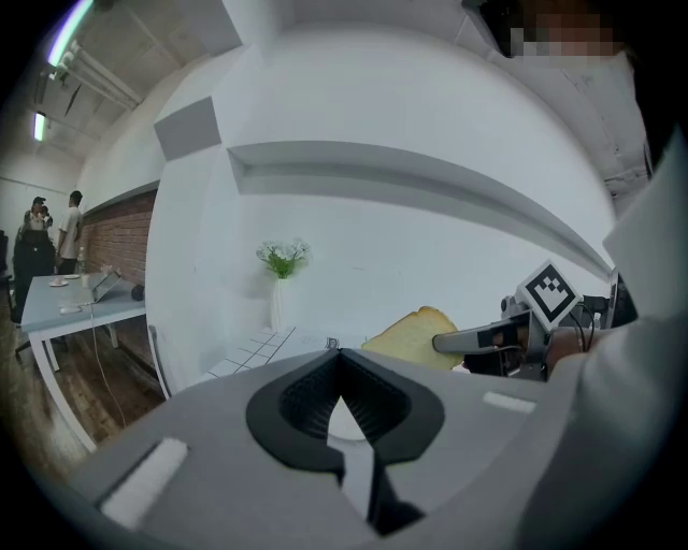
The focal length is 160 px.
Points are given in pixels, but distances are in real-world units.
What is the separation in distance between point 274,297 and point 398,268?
49.6 cm

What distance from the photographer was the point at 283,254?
0.50 metres

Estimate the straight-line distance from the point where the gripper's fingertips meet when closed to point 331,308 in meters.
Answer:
0.55

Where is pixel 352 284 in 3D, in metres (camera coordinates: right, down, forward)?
(0.039, 0.043, 0.646)

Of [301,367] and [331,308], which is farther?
[331,308]

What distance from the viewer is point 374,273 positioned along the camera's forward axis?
0.64 m

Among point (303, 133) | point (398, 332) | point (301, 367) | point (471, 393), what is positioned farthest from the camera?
point (303, 133)

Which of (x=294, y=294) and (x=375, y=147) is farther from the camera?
(x=294, y=294)

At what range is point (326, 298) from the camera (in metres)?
0.65

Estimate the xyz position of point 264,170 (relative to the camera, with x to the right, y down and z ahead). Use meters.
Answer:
(-0.351, -0.471, 0.626)

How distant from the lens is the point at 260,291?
2.136ft

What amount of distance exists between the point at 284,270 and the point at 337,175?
1.477ft

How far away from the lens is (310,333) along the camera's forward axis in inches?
24.24

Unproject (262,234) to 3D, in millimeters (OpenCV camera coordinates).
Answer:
(-337, -165, 640)

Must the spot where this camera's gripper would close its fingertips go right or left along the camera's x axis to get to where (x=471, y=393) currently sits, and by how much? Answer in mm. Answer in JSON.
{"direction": "right", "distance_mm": 41}

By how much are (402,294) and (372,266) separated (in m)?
0.17

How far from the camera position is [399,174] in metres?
0.63

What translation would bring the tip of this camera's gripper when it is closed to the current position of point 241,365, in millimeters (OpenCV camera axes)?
(-267, 185, 235)

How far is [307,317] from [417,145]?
788 mm

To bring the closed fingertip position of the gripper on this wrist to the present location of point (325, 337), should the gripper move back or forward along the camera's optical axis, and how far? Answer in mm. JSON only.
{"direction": "forward", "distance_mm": 489}

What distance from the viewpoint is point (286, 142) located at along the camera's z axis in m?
0.47

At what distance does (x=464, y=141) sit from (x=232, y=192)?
1.01m

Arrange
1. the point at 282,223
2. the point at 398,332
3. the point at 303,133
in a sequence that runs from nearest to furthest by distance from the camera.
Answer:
the point at 398,332
the point at 303,133
the point at 282,223

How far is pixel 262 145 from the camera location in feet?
1.59

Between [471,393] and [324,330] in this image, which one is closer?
[471,393]

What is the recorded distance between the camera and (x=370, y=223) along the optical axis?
637 mm

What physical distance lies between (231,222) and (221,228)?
0.206 ft
